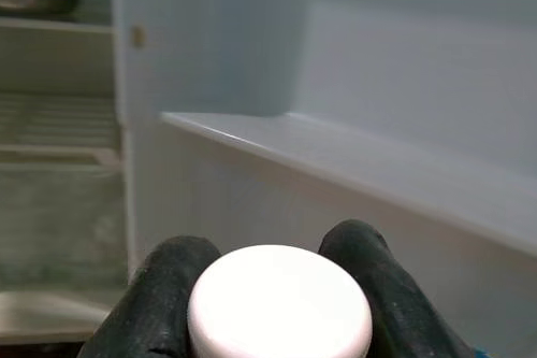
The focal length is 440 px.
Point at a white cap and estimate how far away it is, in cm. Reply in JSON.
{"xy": [279, 319], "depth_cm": 6.3}
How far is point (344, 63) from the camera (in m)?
0.29
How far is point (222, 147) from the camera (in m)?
0.32
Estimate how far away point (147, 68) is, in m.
0.32
